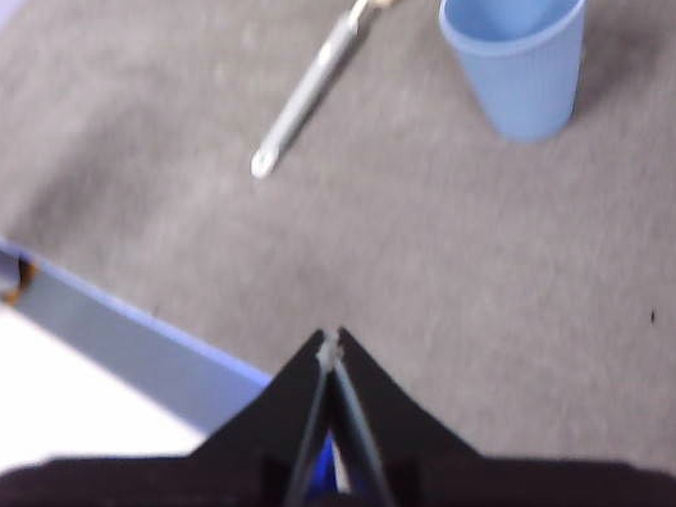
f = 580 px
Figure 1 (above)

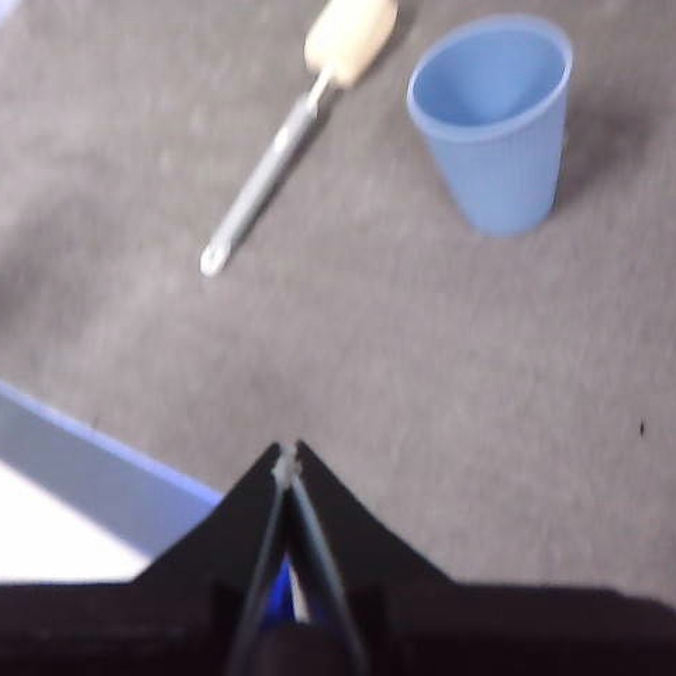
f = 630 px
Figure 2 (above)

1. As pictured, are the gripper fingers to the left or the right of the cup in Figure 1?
left
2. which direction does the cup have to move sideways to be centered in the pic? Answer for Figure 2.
left
